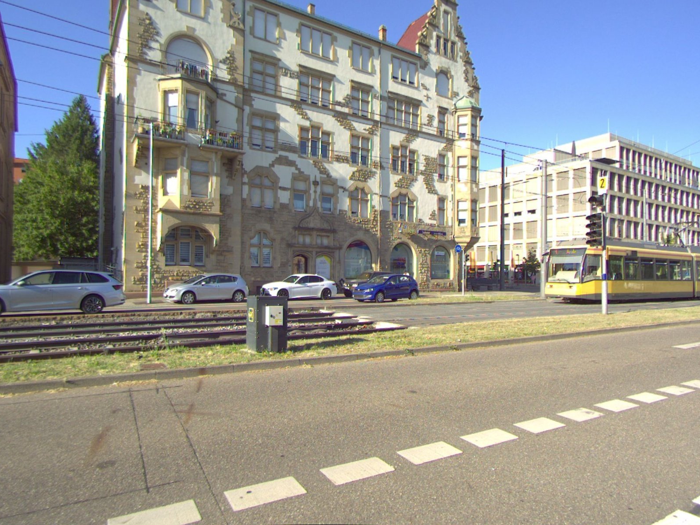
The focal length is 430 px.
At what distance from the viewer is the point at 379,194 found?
33141 millimetres

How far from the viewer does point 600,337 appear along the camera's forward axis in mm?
9622

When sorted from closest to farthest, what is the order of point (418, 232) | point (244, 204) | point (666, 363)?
point (666, 363), point (244, 204), point (418, 232)

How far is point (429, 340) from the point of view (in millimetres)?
8010

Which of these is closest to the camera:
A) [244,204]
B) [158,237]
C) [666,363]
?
[666,363]

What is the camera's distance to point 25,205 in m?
37.8

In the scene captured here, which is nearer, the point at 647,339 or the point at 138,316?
the point at 647,339

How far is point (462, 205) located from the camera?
37.5m

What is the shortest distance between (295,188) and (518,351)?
23.4 meters

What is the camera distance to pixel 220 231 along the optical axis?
2569cm

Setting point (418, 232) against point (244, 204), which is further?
point (418, 232)

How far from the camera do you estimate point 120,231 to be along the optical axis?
23.0m

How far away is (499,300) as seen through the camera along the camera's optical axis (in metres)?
21.8

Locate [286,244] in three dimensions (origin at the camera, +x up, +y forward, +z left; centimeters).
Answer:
(116, 2854, 426)

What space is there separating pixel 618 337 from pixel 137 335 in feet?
34.4

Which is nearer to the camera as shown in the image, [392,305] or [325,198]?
[392,305]

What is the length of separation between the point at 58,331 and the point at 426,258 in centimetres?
2930

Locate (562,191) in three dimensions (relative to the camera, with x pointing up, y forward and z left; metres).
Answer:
(11.43, 74.46, -35.52)

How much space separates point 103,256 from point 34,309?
1556cm

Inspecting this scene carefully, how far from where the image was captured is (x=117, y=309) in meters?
14.3

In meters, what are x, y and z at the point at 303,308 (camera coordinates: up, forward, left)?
(-1.62, 15.75, 1.74)

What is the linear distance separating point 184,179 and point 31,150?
3449cm

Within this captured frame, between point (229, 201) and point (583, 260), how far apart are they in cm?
2031
